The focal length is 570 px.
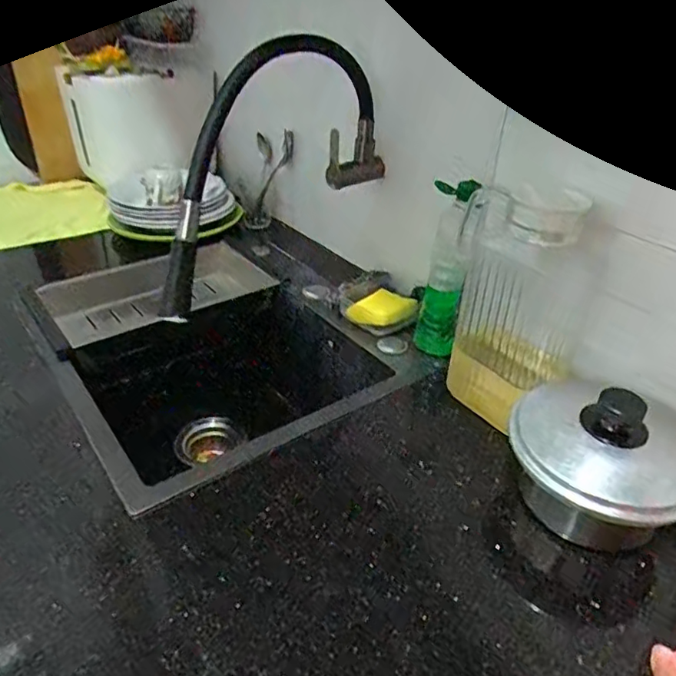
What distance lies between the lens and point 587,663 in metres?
0.43

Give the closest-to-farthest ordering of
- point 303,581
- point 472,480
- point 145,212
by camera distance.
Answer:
point 303,581
point 472,480
point 145,212

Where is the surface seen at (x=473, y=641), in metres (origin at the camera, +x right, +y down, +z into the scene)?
(0.106, 0.238, 0.444)

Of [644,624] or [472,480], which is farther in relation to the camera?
[472,480]

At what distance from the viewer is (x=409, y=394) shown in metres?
0.69

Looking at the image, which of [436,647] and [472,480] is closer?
[436,647]

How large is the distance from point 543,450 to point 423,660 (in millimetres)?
198

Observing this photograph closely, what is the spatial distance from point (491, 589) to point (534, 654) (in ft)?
0.19

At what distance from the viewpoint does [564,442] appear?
1.658 ft

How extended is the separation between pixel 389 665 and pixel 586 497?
0.21 metres

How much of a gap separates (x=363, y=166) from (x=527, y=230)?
0.34 metres

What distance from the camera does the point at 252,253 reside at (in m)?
0.98

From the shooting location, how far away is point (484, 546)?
51.7 cm

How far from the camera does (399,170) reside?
32.53 inches

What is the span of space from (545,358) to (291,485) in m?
0.29

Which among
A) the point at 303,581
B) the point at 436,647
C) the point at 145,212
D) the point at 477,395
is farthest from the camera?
the point at 145,212

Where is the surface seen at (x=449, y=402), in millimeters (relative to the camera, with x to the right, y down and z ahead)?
(135, 79, 687)

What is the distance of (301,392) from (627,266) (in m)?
0.58

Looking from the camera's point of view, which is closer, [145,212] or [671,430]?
[671,430]

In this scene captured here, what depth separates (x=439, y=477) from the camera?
585 mm

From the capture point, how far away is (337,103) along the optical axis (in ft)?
2.46

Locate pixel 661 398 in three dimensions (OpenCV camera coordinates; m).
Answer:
(0.322, 0.060, 0.564)

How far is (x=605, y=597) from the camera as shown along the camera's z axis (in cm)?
47.7
